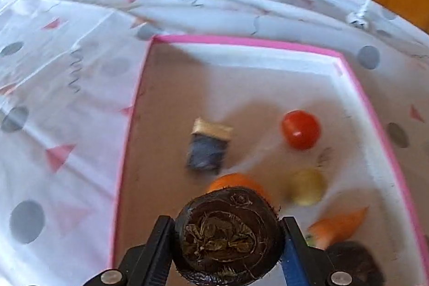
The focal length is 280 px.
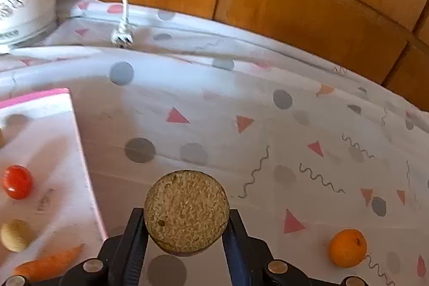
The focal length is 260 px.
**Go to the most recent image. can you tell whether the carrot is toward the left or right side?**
left

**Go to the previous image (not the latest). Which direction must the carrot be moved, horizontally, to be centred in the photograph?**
left

